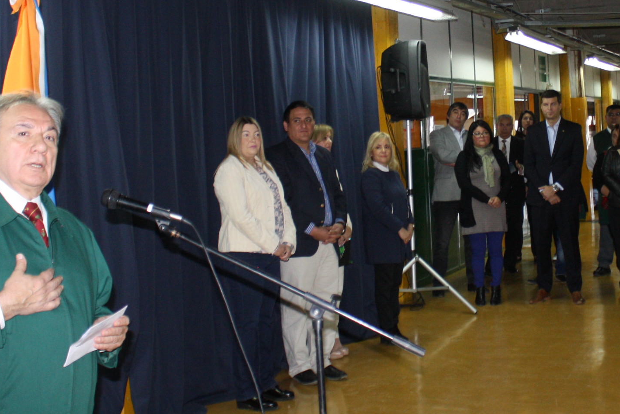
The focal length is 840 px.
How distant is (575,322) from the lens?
658cm

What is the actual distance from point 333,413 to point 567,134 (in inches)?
145

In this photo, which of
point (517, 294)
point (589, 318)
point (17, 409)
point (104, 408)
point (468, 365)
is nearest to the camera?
point (17, 409)

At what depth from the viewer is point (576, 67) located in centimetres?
1552

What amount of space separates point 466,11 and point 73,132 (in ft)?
22.2

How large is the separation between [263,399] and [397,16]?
432 cm

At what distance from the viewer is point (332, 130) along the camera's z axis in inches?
238

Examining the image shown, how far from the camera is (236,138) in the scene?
5.05 m

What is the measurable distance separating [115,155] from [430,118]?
5.50 meters

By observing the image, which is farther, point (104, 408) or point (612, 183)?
point (612, 183)

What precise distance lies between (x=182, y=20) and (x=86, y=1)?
0.76 m

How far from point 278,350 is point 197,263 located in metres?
1.04

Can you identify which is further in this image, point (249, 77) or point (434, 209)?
point (434, 209)

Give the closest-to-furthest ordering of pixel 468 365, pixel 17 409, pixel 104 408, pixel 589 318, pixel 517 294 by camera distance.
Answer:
pixel 17 409 < pixel 104 408 < pixel 468 365 < pixel 589 318 < pixel 517 294

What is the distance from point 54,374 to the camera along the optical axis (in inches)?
91.5

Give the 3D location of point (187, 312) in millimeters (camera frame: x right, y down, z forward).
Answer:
(-701, 608, 5124)

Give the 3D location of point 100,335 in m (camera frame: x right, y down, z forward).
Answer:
(-0.55, 0.34, 2.36)

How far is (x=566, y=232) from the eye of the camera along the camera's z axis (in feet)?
24.3

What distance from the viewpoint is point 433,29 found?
353 inches

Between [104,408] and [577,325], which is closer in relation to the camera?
[104,408]

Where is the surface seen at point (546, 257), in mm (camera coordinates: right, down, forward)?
(2143, 462, 7477)

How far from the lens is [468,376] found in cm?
534

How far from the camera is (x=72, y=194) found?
4354 mm
